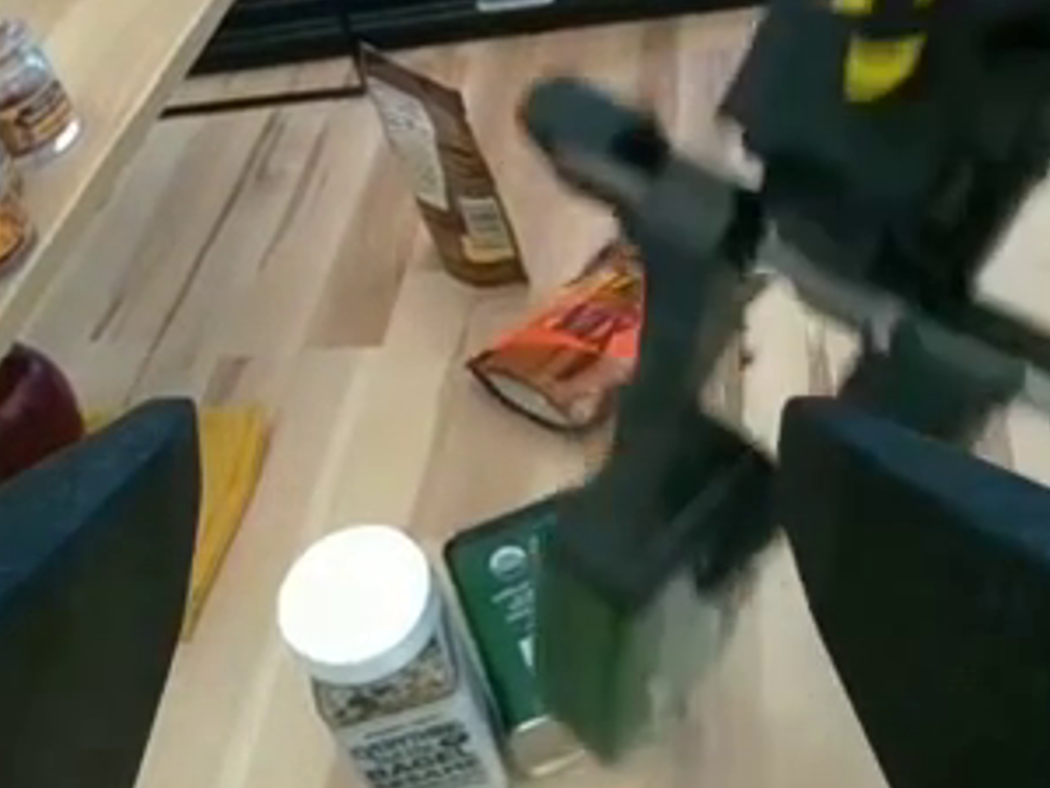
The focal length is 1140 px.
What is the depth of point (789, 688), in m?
0.37
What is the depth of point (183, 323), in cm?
61.2
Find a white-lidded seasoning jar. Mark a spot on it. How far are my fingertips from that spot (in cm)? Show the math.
Where the fingertips would meet: pixel (475, 468), depth ≈ 11.0 cm
White-lidded seasoning jar: pixel (372, 632), depth ≈ 31.1 cm
Forward = object depth − fingertip depth = 31.1 − 11.0 = 20.1 cm
Right of the fingertips ≈ -1.0 cm
Down from the fingertips ≈ 8.0 cm
Distance = √(forward² + right² + down²) = √(20.1² + (-1.0)² + 8.0²) = 21.7 cm
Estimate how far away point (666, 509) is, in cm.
26.1
